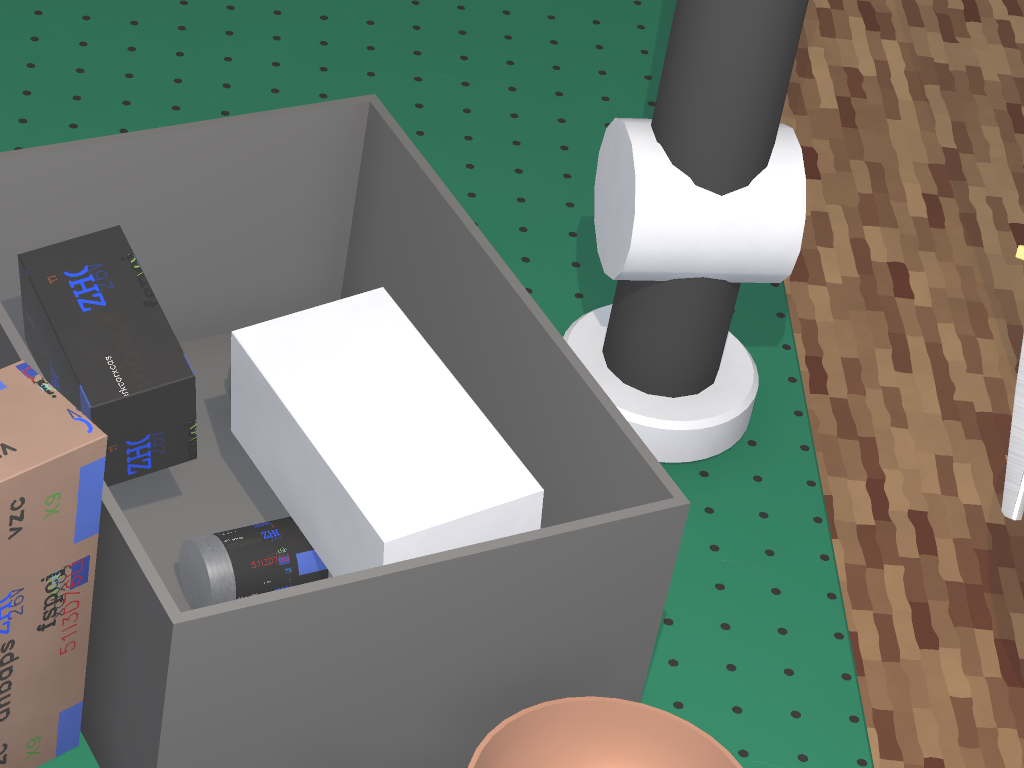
The distance from the camera to the box at pixel <372, 437> comes out to 1.70 meters.
distance from the box at pixel <372, 437> to point <84, 269> is roughly 0.20 meters
Measured from the camera, point <84, 269> is 1.75 meters away.
Measured in 3D, the distance from point <609, 698> to point <475, 361> is 0.26 meters.
